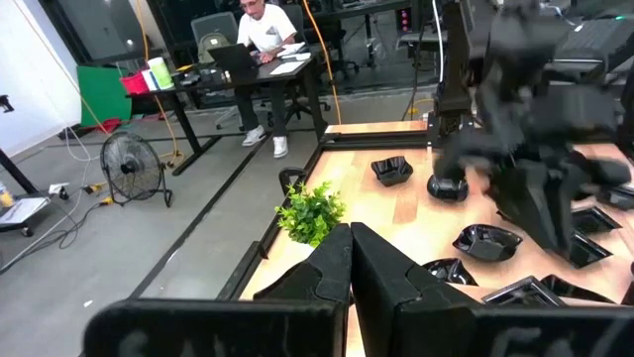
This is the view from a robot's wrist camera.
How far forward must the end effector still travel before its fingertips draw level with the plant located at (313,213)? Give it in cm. That'd be 40 centimetres.
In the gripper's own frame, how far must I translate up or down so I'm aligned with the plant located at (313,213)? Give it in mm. The gripper should go 182 millimetres down.
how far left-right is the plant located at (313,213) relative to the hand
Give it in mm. Roughly 22 millimetres left.
